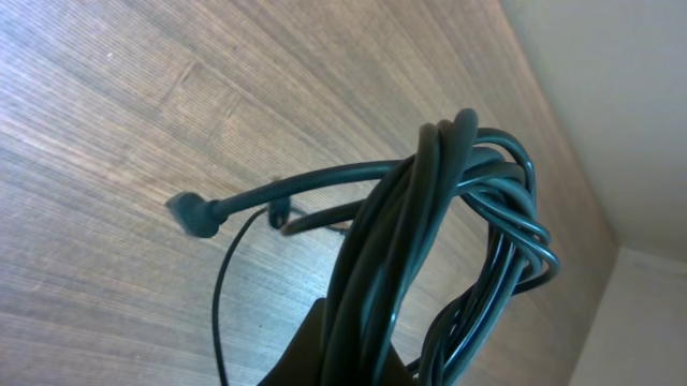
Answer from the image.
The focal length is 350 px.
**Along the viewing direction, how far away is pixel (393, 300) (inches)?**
2.7 inches

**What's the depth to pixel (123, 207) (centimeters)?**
21.8 centimeters

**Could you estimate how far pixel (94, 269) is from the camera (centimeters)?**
21.4 centimeters

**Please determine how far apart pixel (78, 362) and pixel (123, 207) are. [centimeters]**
10.2 centimeters

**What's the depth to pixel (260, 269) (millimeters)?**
280 millimeters

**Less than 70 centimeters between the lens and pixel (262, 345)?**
Yes

